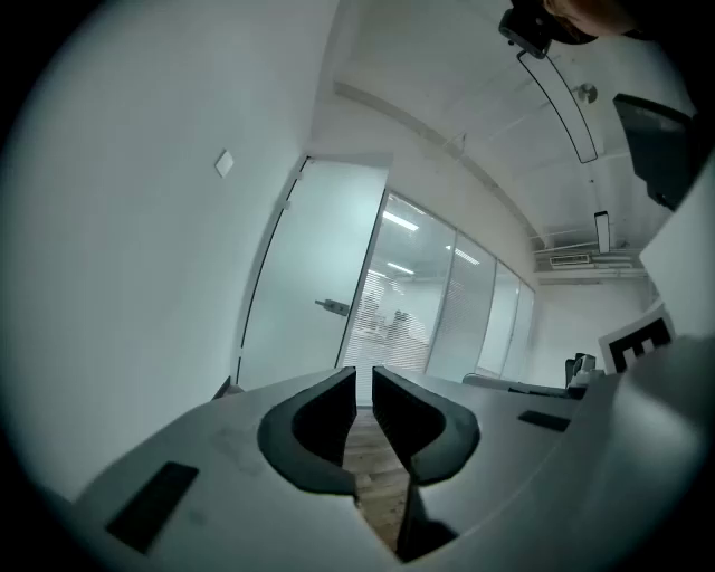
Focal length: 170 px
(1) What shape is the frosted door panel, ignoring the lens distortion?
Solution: It is a tall rectangle.
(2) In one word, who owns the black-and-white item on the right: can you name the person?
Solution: Unknown
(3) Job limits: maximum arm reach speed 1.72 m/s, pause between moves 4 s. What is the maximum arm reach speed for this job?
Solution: The maximum arm reach speed is 1.72 m/s.
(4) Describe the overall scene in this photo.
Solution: A fisheye view looks past a pair of dark gripper jaws into a pale indoor room that looks like an office. A frosted door and a row of glass panels stand along the wall ahead, with lights hanging from a white ceiling. Some dark equipment is partly visible on the right.
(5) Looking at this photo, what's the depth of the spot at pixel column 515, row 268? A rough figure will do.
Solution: The spot at pixel column 515, row 268 sits about 2.6 m away.
